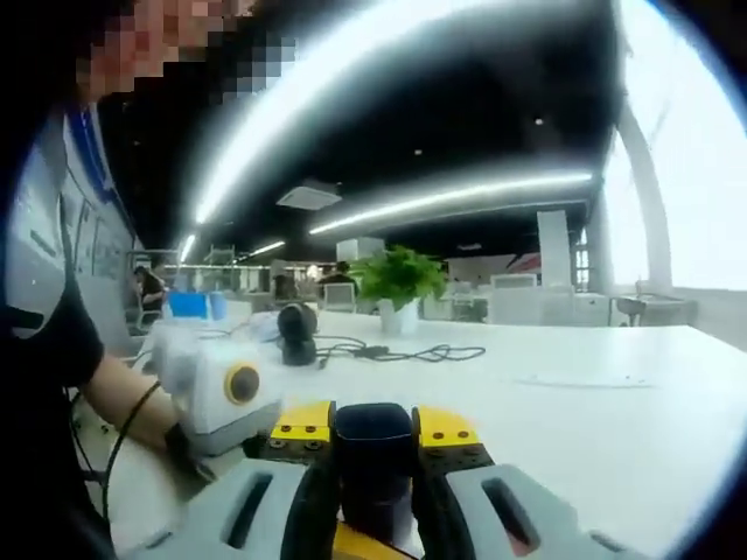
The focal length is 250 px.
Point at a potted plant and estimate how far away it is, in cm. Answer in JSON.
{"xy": [398, 277], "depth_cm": 82.4}
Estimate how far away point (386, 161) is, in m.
3.11
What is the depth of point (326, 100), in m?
1.88
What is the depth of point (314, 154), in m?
2.83
